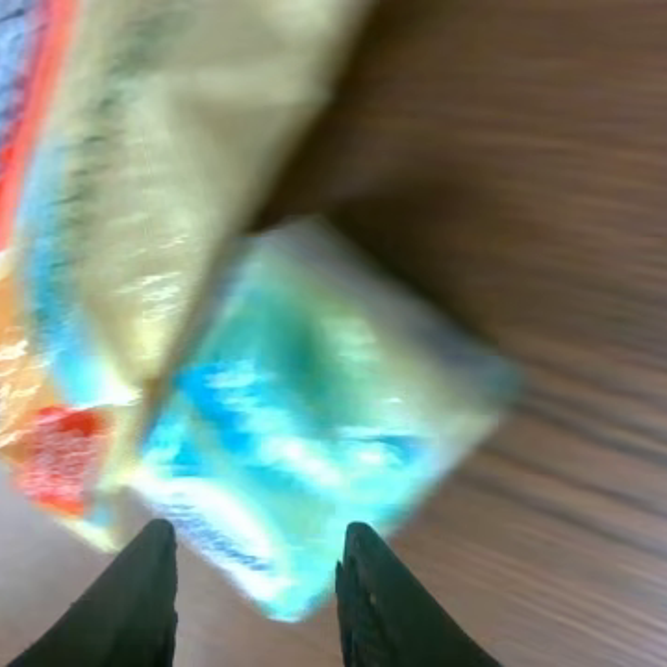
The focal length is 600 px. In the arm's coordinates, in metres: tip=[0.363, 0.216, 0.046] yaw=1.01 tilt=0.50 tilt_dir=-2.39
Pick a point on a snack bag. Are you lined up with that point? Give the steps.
Snack bag: at (341, 395)
Spot straight below the gripper: (319, 475)
Offset right in the picture ≈ 0.003 m
Offset up in the picture ≈ 0.017 m
Picture right, in the arm's axes = (cos(yaw), sin(yaw)) = (cos(1.01), sin(1.01)) = (0.532, 0.847)
Picture up, in the arm's axes = (-sin(yaw), cos(yaw)) = (-0.847, 0.532)
Move = offset right × picture right + offset up × picture up = 0.003 × (0.532, 0.847) + 0.017 × (-0.847, 0.532) = (-0.013, 0.012) m
New position = tip + move = (0.363, 0.216) + (-0.013, 0.012) = (0.350, 0.228) m
Distance to move = √((-0.013)² + 0.012²) = 0.018 m
Lined up (within 0.02 m)? 0.018 < 0.02, so yes
